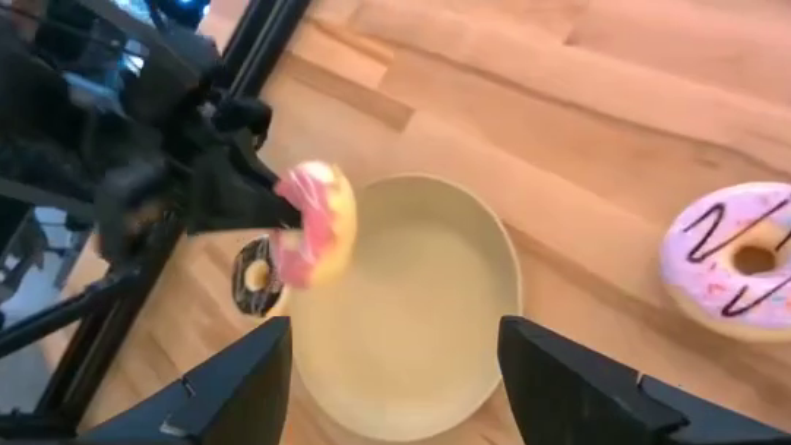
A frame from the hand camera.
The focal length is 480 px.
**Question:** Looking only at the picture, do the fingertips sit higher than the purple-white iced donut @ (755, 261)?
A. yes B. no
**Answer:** B

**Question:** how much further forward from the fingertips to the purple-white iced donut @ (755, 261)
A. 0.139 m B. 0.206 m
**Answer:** A

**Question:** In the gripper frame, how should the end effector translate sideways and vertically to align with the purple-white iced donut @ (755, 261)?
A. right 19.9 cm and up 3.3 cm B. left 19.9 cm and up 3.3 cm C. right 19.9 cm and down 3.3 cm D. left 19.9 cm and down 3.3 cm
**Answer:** C

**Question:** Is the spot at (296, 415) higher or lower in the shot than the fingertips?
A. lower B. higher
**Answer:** A

